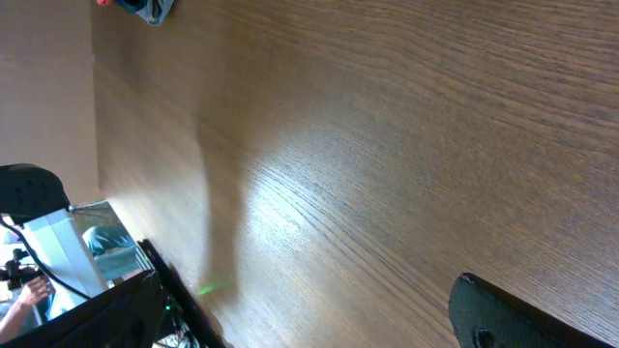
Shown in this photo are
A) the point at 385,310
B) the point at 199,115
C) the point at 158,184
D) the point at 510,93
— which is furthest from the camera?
the point at 158,184

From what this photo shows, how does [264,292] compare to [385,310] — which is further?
[264,292]

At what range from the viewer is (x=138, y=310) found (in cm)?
8.2

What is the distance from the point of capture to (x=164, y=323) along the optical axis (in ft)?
1.895

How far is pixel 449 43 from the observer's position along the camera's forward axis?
218 mm

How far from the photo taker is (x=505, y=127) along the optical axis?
202mm

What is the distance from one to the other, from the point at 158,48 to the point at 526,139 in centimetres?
54.8

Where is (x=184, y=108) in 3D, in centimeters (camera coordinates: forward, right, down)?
(49.5, -19.4, -10.2)

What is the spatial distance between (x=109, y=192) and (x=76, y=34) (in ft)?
1.333

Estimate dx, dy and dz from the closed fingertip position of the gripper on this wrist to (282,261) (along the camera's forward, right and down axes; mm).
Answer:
(285, -29, 72)

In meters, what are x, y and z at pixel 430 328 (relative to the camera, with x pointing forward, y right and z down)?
(0.258, 0.103, 0.128)

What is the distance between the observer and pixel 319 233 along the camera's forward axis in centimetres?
33.0

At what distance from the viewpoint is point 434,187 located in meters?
0.239

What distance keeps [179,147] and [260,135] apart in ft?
0.720

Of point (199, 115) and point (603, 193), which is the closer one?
point (603, 193)

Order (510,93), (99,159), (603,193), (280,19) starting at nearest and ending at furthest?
(603,193)
(510,93)
(280,19)
(99,159)

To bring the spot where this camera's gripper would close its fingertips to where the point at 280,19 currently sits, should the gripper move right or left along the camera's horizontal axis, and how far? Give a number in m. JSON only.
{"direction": "left", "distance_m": 0.028}

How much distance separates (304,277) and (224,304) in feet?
0.694

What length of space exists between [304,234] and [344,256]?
0.056 m

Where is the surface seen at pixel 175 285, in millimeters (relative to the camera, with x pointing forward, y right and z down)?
(630, -264, 227)

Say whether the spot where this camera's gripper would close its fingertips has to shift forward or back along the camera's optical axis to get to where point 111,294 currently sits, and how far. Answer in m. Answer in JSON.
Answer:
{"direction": "back", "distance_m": 0.021}

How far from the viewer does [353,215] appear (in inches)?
11.68

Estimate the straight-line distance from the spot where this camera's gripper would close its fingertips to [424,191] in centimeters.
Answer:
17.8

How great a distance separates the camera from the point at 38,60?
72.9cm

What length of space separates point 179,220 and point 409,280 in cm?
44.0

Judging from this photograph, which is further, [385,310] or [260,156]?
[260,156]

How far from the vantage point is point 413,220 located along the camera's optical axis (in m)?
0.255
